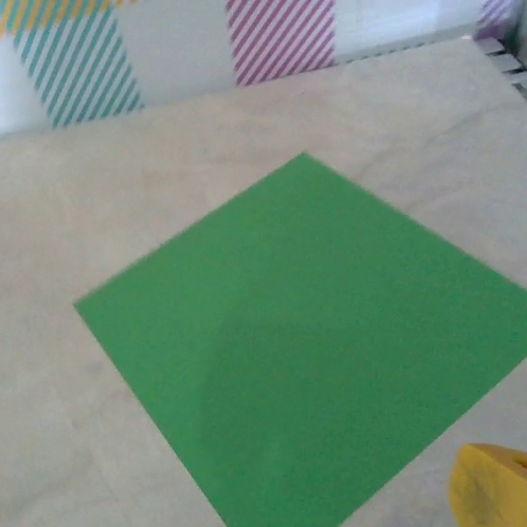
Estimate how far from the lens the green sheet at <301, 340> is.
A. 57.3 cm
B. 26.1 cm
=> B. 26.1 cm
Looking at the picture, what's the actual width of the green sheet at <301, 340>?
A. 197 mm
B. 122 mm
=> A. 197 mm
